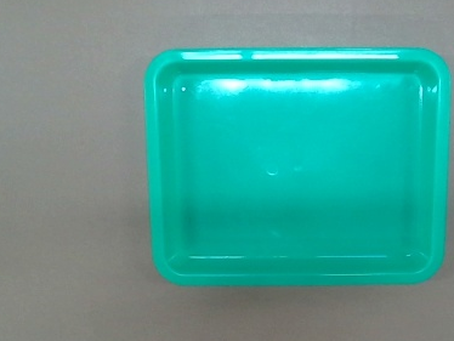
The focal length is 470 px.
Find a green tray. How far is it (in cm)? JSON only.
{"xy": [296, 160], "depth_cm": 54.8}
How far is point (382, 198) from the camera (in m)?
0.555
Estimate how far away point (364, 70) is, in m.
0.533
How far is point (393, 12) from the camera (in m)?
0.526
